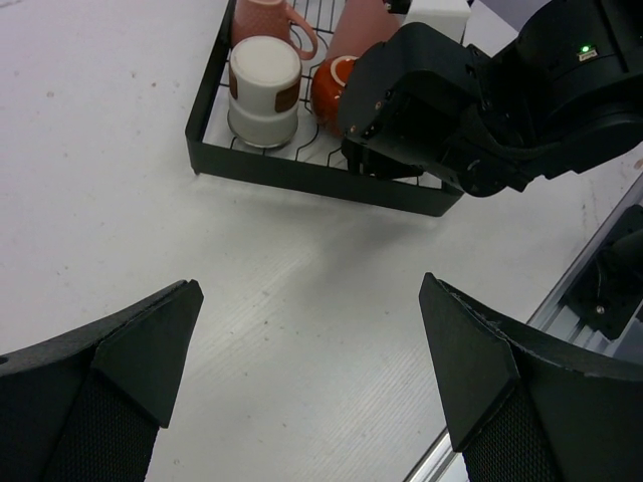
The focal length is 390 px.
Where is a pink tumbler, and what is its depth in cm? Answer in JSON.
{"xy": [364, 25], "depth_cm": 40.4}
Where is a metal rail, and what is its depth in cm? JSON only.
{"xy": [552, 310], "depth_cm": 44.1}
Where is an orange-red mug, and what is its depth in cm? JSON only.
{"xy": [327, 89], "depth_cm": 40.0}
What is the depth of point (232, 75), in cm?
35.9
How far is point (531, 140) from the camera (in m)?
0.212
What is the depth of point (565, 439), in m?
0.066
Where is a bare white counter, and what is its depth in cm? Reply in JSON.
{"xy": [301, 340], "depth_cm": 37.7}
